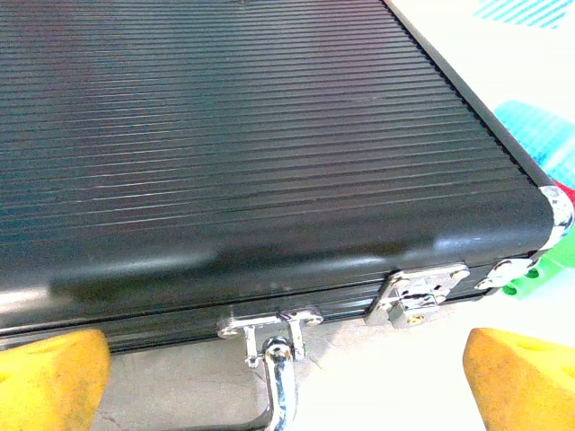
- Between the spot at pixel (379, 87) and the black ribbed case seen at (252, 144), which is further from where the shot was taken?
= spot at pixel (379, 87)
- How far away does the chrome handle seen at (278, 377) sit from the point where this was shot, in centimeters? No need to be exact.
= 11
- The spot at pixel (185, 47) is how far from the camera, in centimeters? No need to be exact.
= 16
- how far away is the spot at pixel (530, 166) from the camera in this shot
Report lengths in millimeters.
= 121
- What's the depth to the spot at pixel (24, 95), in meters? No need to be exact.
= 0.14
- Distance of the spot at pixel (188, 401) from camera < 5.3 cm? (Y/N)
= N
